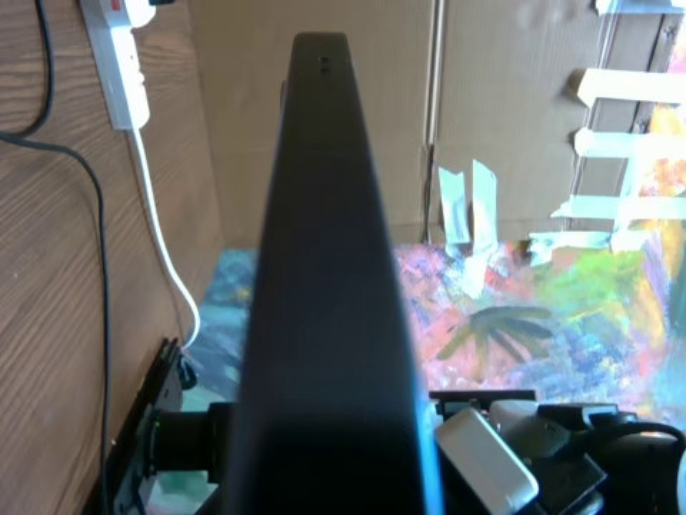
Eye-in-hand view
Which is the more faraway one, the spot at (87, 399) or the spot at (672, 252)?
(A) the spot at (87, 399) (B) the spot at (672, 252)
B
If you measured from the camera, would the spot at (139, 205) or the spot at (177, 190) be closer?
(A) the spot at (177, 190) (B) the spot at (139, 205)
B
Find out if the spot at (512, 336) is farther than 20 in from the camera
(A) Yes (B) No
A
Work out how far the spot at (485, 328) is from the camera's viewpoint.
(A) 21.8 in (B) 46.2 in
B
what depth is the spot at (100, 242) at
(A) 50.1 in (B) 18.0 in (C) 30.1 in
B
